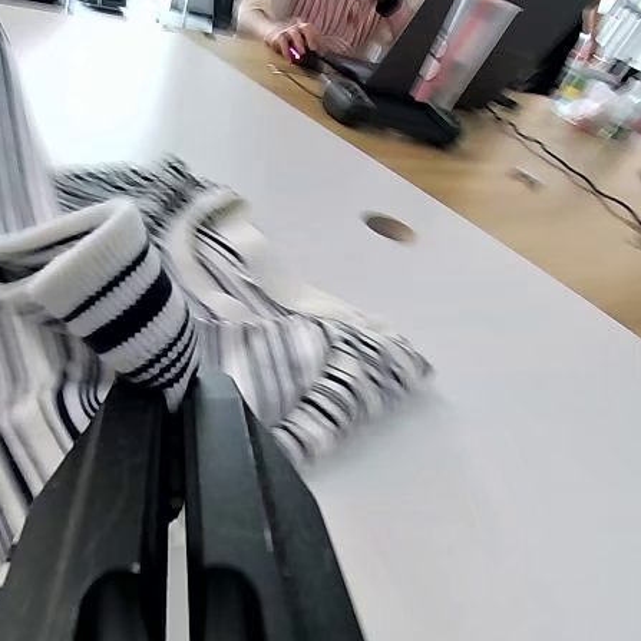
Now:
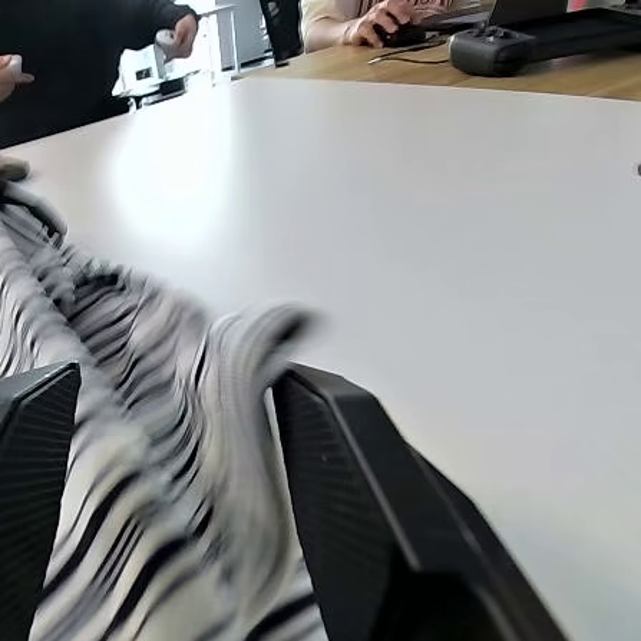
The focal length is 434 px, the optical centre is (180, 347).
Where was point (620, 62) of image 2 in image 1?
[421, 149]
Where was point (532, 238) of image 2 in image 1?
[285, 234]
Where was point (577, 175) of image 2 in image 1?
[335, 209]
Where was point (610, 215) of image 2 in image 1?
[334, 237]
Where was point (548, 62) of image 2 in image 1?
[380, 130]
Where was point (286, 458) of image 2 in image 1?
on the gripper
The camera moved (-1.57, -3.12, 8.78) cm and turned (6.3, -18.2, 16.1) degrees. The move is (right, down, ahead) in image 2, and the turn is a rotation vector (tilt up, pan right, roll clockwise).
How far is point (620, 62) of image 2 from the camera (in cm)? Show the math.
Same point in image 1: (421, 149)
Lens distortion: too large to triangulate
Depth ≈ 42.3 cm
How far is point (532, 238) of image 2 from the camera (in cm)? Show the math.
Same point in image 1: (285, 234)
Lens distortion: small
With the camera's turn undone = (285, 234) rotated by (-6.3, 18.2, -16.1) degrees = (407, 225)
Shift in x = 407 - 532 = -125 px
Pixels from centre = 407 - 180 = 227 px
Depth = (focal length * move right - pixels from centre * move ahead) / shift = (434 * (-1.57) - 227 * 8.78) / (-125) = (-681.38 - 1993.06) / (-125) = -2674.44 / (-125) = 21.4 cm
